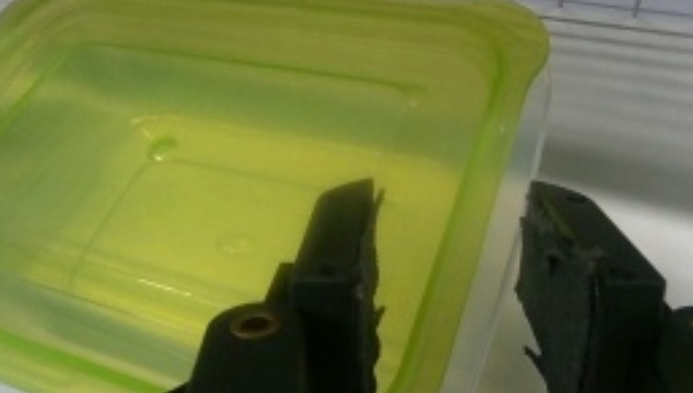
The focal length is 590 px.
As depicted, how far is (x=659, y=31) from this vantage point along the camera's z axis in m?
0.188

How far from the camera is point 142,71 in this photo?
0.182 metres

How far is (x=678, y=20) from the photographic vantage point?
19.0 centimetres

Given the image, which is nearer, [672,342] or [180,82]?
[672,342]

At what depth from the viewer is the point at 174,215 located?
0.563 ft

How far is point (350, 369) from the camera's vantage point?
73 mm

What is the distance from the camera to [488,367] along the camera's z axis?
139 mm

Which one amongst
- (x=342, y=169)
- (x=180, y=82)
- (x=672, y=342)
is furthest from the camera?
(x=180, y=82)

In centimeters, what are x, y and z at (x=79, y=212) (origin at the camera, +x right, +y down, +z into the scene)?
(-7.7, 0.5, 17.8)

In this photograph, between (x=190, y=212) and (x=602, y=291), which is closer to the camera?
(x=602, y=291)

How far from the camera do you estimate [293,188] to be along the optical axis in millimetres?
164

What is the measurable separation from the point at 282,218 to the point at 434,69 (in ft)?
0.186

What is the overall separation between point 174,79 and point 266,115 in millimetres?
31

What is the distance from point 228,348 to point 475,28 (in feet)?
0.306

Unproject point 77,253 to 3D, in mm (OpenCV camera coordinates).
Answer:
(-76, 16, 172)

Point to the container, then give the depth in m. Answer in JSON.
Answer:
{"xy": [155, 153], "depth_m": 0.180}

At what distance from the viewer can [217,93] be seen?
17.7cm

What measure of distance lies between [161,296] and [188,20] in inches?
3.10
